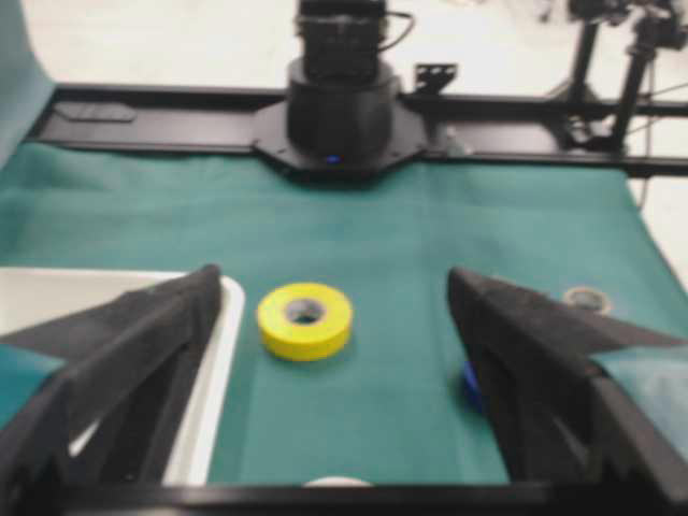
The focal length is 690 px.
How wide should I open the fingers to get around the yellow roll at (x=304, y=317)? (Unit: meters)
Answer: 0.075 meters
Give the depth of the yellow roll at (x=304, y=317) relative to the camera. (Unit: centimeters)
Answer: 57.6 centimeters
